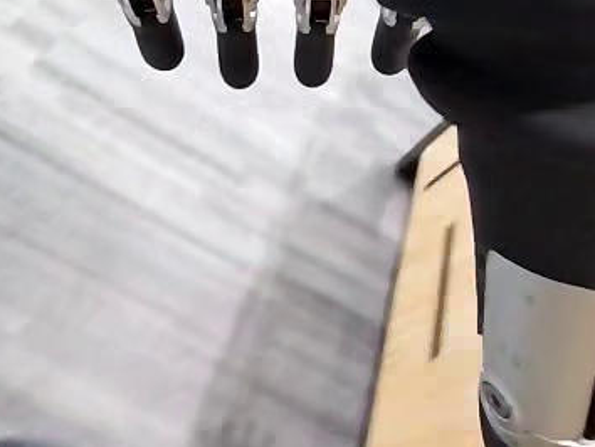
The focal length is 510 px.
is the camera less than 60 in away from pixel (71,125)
Yes
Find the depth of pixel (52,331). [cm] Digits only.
59.2
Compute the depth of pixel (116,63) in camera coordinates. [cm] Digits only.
82.0
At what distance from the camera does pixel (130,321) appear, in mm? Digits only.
634
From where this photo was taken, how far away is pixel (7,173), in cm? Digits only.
65.4
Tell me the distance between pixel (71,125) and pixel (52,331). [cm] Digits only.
30.6
